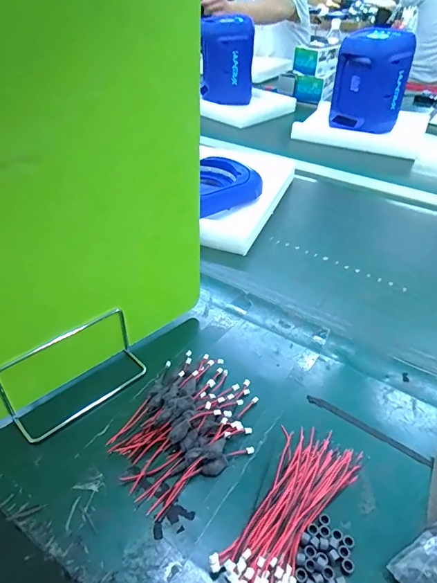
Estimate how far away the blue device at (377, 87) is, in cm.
100.9
